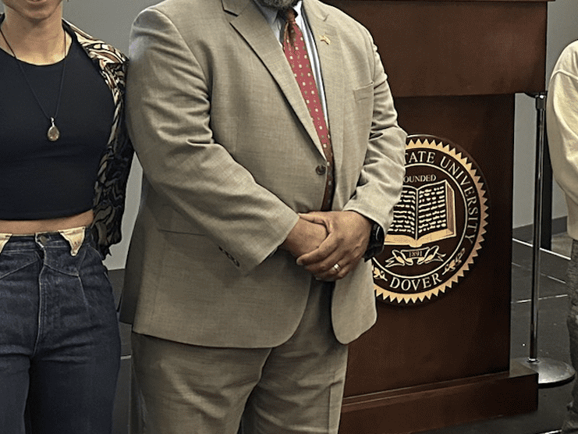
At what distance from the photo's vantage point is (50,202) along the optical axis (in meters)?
2.16

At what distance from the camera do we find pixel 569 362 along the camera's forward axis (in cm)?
348

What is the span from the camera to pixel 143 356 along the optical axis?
2.33 m

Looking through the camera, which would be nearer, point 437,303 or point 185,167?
point 185,167

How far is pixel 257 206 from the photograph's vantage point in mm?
2212

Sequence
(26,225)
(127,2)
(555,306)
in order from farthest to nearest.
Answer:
(127,2)
(555,306)
(26,225)

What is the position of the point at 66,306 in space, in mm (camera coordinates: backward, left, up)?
(-2173, 346, -142)

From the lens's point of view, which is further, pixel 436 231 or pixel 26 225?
pixel 436 231

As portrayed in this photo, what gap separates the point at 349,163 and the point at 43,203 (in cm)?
53

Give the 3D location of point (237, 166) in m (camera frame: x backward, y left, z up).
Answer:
(-2.23, 0.08, 0.08)

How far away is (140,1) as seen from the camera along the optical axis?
17.4 feet

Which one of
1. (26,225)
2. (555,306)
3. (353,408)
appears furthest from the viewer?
(555,306)

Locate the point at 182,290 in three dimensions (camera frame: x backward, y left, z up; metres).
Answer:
(-2.27, 0.18, -0.12)

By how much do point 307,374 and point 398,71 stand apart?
771 millimetres

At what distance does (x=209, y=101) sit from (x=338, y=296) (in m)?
0.41

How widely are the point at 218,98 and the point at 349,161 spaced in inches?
10.2

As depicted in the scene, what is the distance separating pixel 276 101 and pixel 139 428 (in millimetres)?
625

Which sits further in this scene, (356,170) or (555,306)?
(555,306)

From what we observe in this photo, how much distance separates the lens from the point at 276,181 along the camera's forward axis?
2.29 metres

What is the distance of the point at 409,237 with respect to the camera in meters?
2.89

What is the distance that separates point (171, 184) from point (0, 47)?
1.11 ft

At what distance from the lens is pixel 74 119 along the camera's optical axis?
2162mm

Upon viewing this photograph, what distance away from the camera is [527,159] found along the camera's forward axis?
739 centimetres
